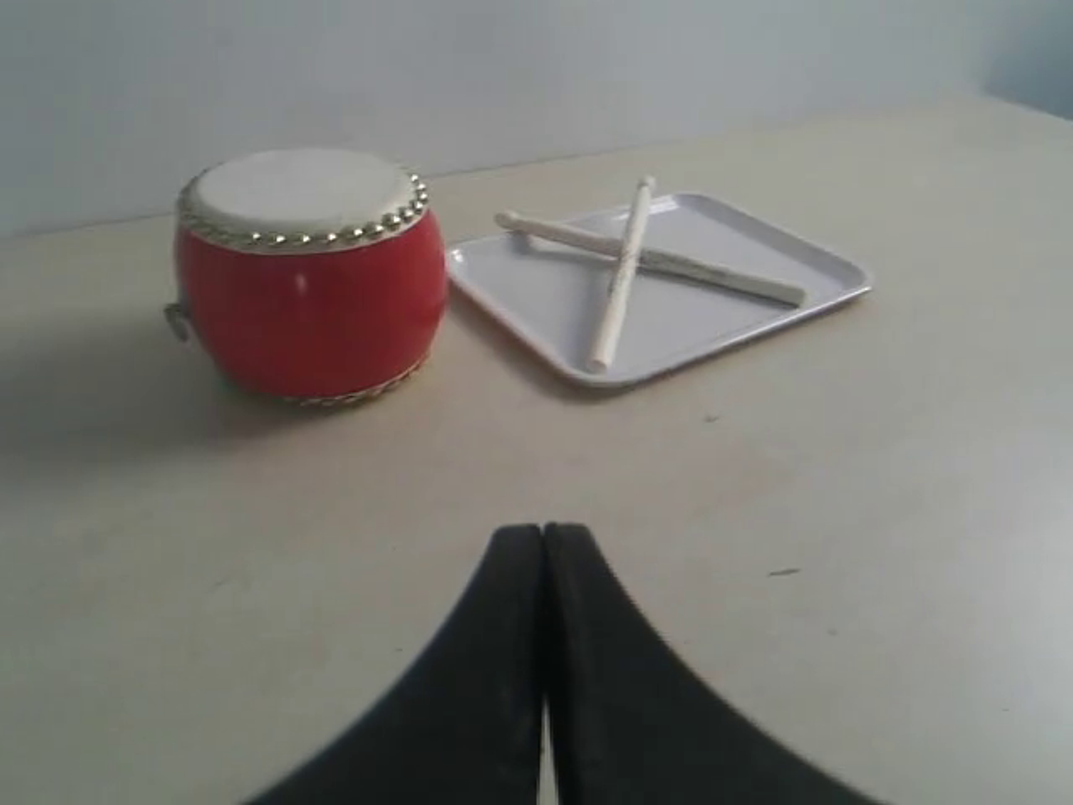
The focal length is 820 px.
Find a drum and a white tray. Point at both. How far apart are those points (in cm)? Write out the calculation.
Drum: pixel (311, 267), depth ≈ 38.1 cm
White tray: pixel (542, 289), depth ≈ 55.1 cm
Difference across the image ≈ 10.9 cm
Depth difference = 55.1 − 38.1 = 17.0 cm
Distance = √(difference across the image² + depth difference²) = √(10.9² + 17.0²) = 20.2 cm
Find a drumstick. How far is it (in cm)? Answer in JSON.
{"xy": [658, 260], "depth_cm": 57.2}
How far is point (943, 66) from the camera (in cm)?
96.0
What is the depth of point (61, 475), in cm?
38.6
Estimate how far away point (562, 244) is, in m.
0.607
